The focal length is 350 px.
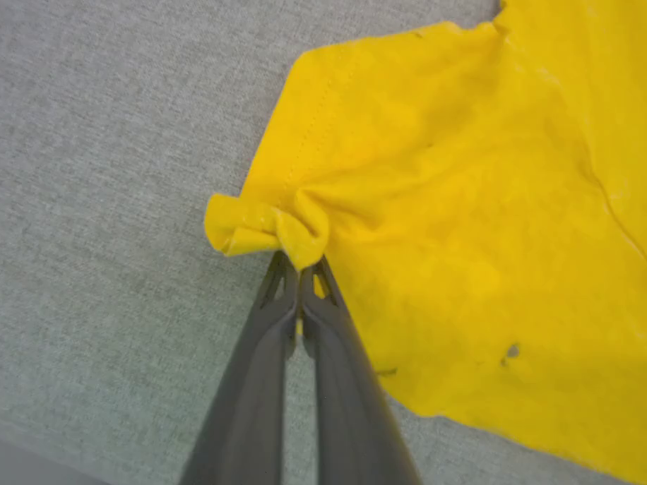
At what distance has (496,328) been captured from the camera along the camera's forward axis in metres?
0.128

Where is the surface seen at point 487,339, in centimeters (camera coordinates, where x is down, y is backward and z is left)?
(3.4, -12.6, -5.6)

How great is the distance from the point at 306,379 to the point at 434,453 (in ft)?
0.187

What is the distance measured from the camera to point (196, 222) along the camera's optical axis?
10.9 cm

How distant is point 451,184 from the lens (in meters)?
0.126

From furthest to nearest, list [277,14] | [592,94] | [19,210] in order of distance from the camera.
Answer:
[592,94] → [277,14] → [19,210]

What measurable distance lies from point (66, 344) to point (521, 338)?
0.157 metres

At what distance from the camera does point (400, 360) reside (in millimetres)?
118

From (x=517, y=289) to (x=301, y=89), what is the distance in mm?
107

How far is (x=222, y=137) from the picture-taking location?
0.112 metres

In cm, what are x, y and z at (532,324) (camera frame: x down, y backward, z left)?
(3.0, -13.4, -7.7)

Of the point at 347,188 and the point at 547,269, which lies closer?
the point at 347,188

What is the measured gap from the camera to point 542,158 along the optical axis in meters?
0.138

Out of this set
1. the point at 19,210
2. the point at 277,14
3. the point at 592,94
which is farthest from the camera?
the point at 592,94

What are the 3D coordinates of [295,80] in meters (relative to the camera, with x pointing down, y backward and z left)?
(-0.058, -0.119, 0.010)

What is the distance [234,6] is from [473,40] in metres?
0.091

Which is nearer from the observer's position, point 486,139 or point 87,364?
point 87,364

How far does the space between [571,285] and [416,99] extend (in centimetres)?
9.3

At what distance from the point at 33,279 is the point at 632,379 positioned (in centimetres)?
22.0

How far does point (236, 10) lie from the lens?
118mm

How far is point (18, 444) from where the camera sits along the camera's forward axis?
0.103 m

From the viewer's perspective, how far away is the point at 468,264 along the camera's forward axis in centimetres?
12.7

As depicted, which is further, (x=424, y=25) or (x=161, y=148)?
(x=424, y=25)
